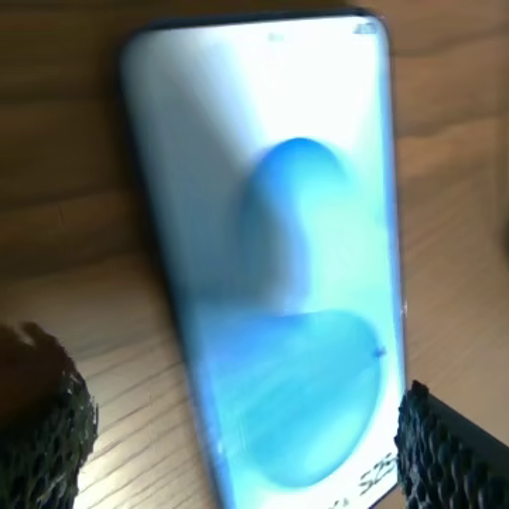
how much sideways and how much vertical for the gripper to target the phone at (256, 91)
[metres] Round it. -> Move 0.00 m to the right and 0.06 m up to align with the phone at (256, 91).
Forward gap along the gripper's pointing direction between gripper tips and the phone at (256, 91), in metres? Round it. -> I'd say 0.04 m.
